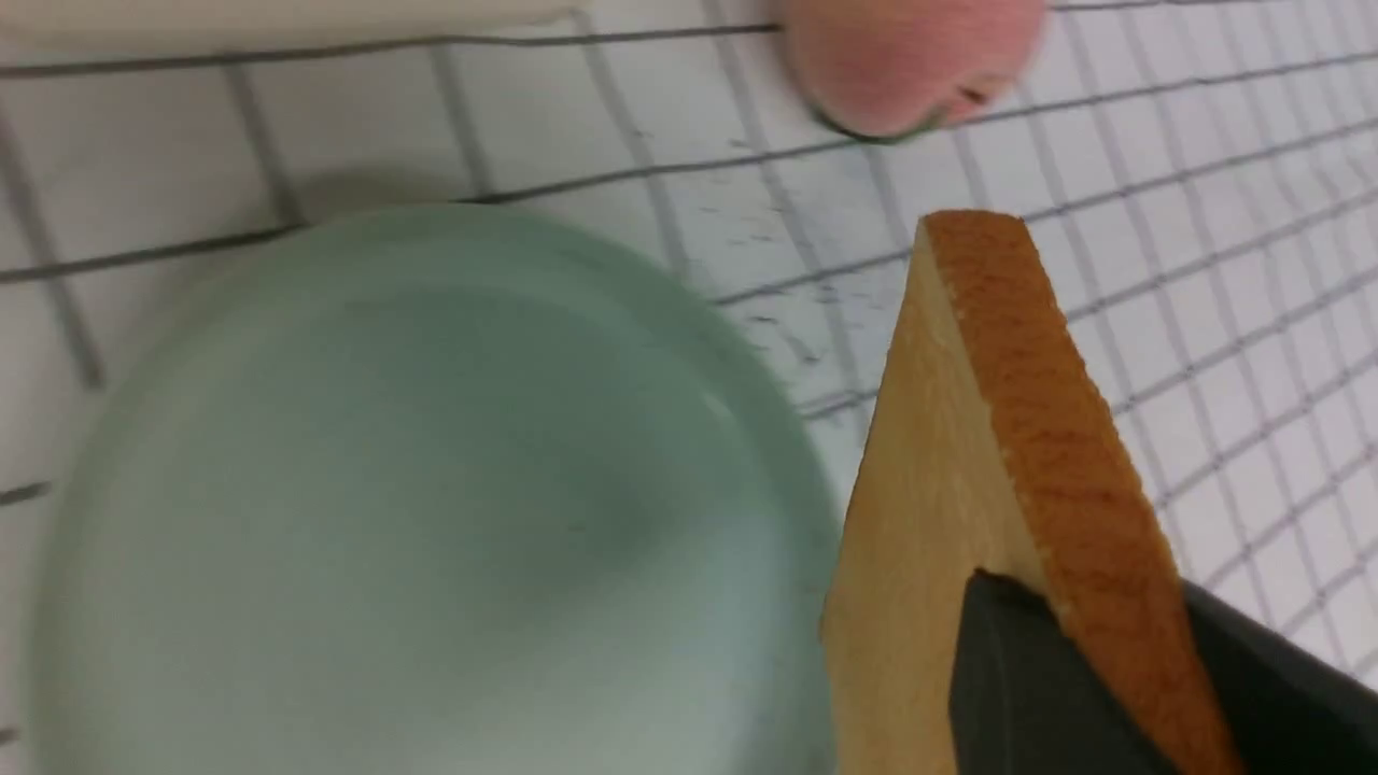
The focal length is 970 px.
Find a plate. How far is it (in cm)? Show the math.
Location: (443, 547)
Edges: (66, 490), (826, 490)
Size in the image = 826 − 66 = 760 px
True size ≈ 18.2 cm
Depth = focal length × true size / size in the image = 970 × 18.2 / 760 = 23.2 cm
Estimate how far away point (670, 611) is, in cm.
25.0
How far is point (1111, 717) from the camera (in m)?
0.09
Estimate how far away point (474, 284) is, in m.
0.23
